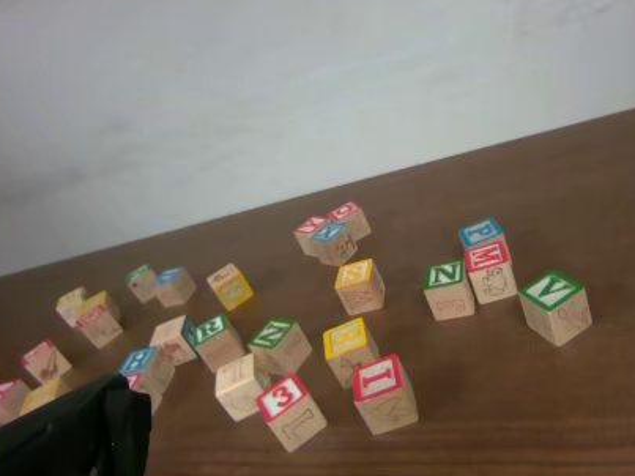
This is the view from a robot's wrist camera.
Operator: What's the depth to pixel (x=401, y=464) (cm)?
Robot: roughly 28.9 cm
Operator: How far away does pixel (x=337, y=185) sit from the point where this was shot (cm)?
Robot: roughly 68.6 cm
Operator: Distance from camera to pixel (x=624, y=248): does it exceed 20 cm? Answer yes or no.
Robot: yes
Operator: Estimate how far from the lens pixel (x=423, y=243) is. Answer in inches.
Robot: roughly 18.6 in
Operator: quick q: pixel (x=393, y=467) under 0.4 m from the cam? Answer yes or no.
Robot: yes
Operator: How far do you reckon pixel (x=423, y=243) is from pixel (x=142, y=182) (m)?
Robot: roughly 0.473 m
